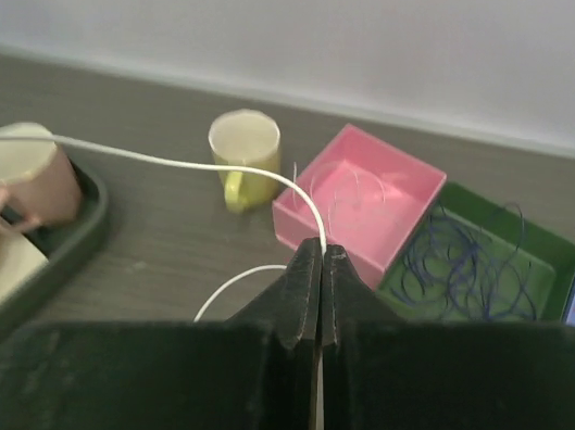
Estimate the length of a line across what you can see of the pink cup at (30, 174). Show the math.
Physical size ≈ 10.1 cm
Opposite edges: (29, 141), (32, 229)
Apparent size = √((32 - 29)² + (229 - 141)²) = 88 px
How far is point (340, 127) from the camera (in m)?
0.678
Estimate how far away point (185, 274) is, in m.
0.512
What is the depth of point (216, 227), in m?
0.553
